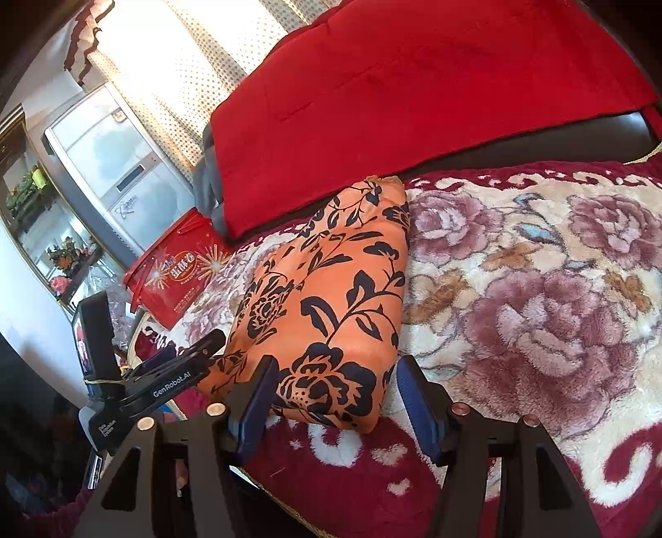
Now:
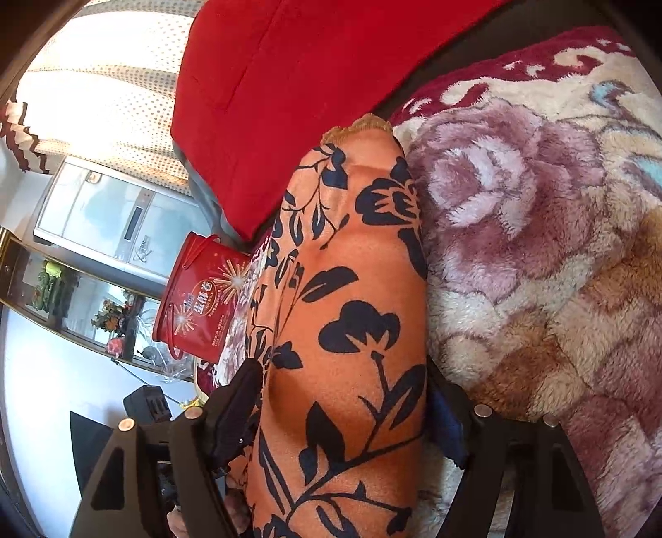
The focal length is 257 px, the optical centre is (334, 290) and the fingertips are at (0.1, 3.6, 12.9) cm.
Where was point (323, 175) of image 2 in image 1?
[366, 195]
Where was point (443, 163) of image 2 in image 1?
[426, 213]
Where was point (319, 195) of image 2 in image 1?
[360, 204]
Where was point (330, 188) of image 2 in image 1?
[369, 202]
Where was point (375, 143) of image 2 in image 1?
[396, 191]
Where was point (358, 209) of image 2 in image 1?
[384, 215]
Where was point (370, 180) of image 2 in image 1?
[390, 205]
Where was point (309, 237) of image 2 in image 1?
[341, 225]
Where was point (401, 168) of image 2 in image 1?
[406, 207]
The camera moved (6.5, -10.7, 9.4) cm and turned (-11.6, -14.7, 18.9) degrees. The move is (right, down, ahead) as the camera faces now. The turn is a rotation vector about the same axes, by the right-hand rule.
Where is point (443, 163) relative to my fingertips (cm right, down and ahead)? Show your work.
Match in image 1: (426, 213)
Lens distortion: large, but it has little effect on this depth
Without the rotation = (426, 213) rotated by (11.6, 14.7, -18.9) degrees = (475, 91)
Shift in y = 91 − 163 = -72 px
Pixels from centre = 91 − 290 = -199 px
Depth = (focal length × move down − pixels from centre × move ahead) / shift = (257 × (-10.7) − (-199) × 9.4) / (-72) = (-2749.9 − (-1870.6)) / (-72) = -879.3 / (-72) = 12.2 cm
Right of the camera ≈ 6.1 cm
Down from the camera ≈ -7.1 cm
Offset = (right, down, depth) − fingertips = (6.1, -7.1, 12.2) − (0.1, 3.6, 12.9) = (6.0, -10.7, -0.7) cm
Is that point where the fingertips would close? no
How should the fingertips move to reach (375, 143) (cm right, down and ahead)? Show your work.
Match in image 1: (396, 191)
Lens distortion: large, but it has little effect on this depth
Without the rotation = (396, 191) rotated by (11.6, 14.7, -18.9) degrees = (429, 82)
Shift in y = 82 − 143 = -61 px
Pixels from centre = 82 − 290 = -208 px
Depth = (focal length × move down − pixels from centre × move ahead) / shift = (257 × (-10.7) − (-208) × 9.4) / (-61) = (-2749.9 − (-1955.2)) / (-61) = -794.7 / (-61) = 13.0 cm
Right of the camera ≈ 2.4 cm
Down from the camera ≈ -8.5 cm
Offset = (right, down, depth) − fingertips = (2.4, -8.5, 13.0) − (0.1, 3.6, 12.9) = (2.3, -12.1, 0.1) cm
Is that point where the fingertips would close? no
